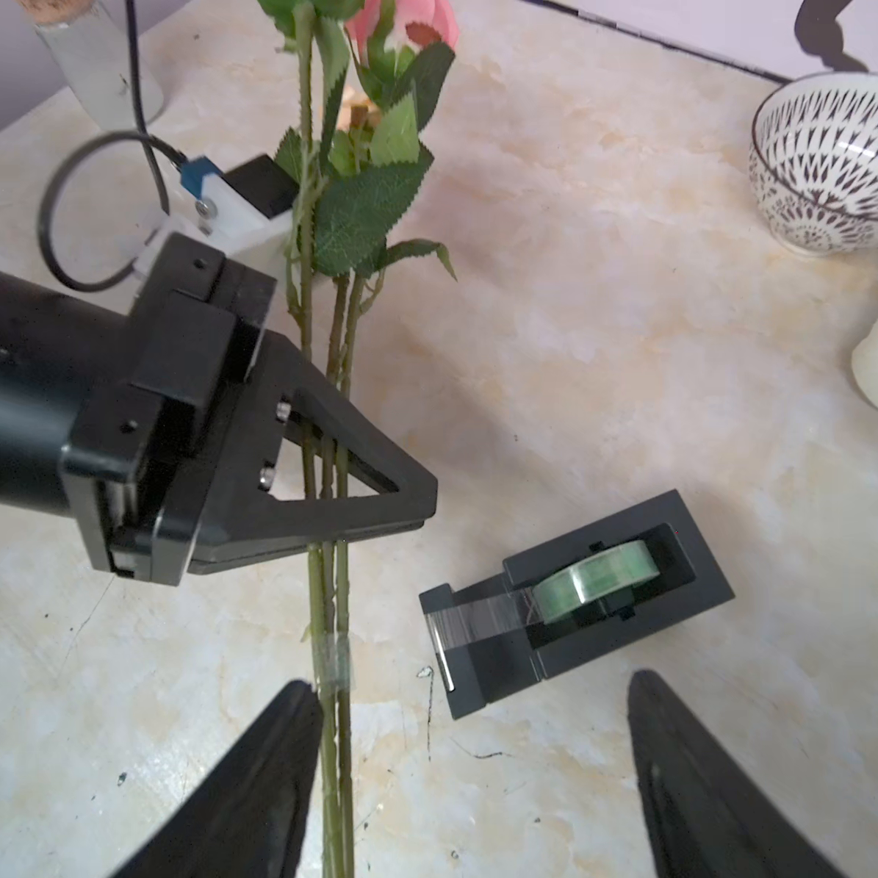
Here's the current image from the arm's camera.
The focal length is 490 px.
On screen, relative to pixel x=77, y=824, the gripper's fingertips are higher.
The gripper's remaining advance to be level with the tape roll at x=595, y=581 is 2.9 in.
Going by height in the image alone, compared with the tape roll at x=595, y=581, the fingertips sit lower.
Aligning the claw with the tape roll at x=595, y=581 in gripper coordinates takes 1.7 in right and 1.6 in down.
